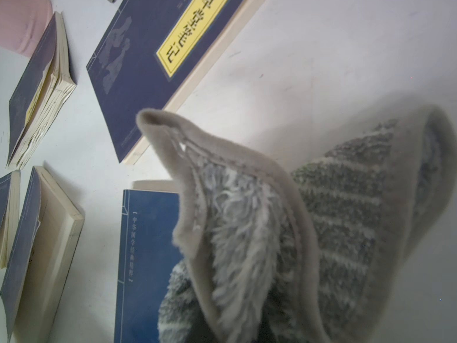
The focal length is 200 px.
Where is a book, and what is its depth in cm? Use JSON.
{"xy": [46, 86], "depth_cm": 22.9}
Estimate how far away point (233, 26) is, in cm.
12.4
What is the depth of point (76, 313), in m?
0.191
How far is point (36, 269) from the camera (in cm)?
22.0
